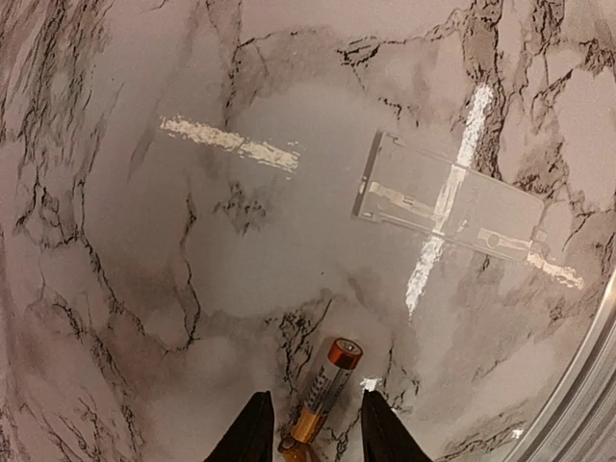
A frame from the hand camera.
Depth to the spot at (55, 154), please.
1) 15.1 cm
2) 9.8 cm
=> 2
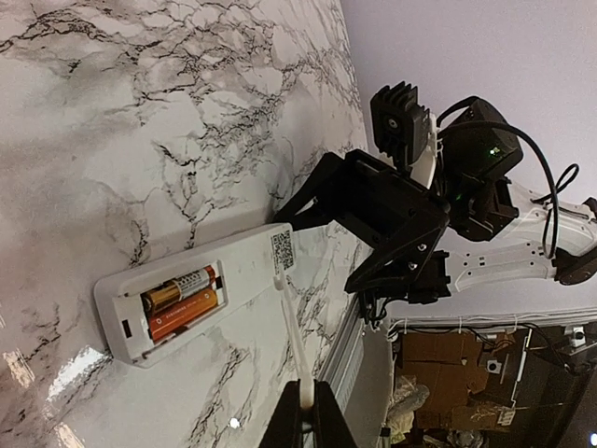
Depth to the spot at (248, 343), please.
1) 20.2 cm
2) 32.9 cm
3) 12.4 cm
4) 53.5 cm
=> 1
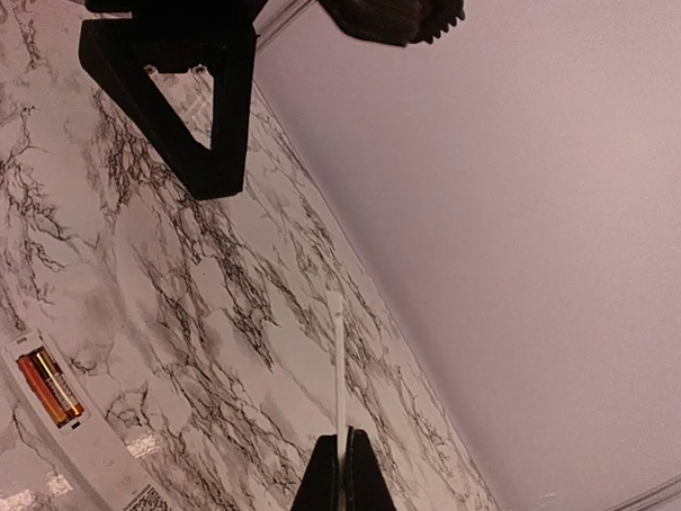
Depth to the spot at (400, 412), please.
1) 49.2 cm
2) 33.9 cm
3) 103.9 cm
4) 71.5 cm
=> 1
